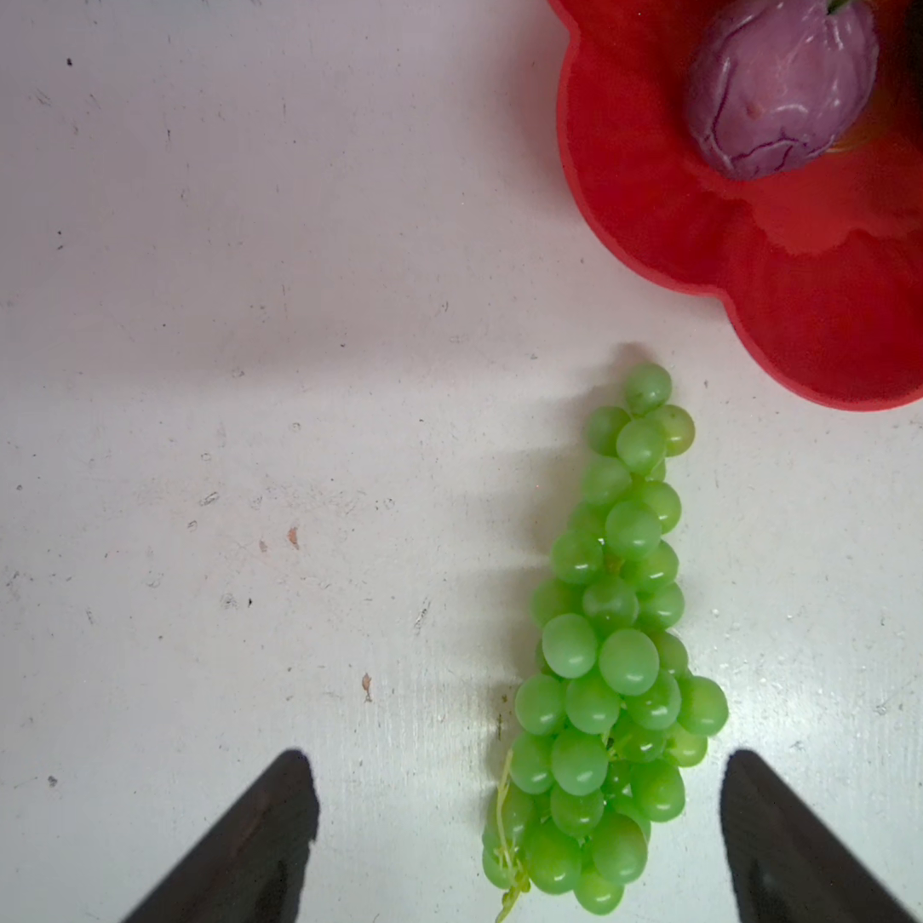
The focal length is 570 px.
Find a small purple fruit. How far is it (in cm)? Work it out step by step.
Position in the image: (777, 86)
Edges: (702, 36), (870, 98)
Apparent size = √((870 - 702)² + (98 - 36)²) = 179 px
Physical size ≈ 5.6 cm
Distance from the camera = focal length × physical size / apparent size = 570 × 5.6 / 179 = 17.8 cm
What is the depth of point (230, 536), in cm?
22.6
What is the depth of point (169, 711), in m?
0.229
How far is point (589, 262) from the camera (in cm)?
22.7
